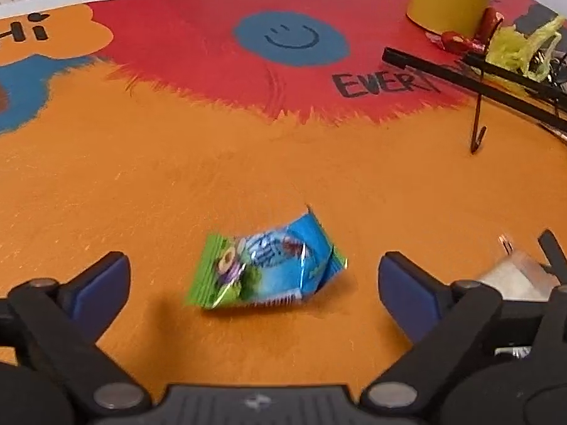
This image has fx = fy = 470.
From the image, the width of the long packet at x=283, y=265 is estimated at 2.9 cm.
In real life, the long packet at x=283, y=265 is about 6.1 cm long.
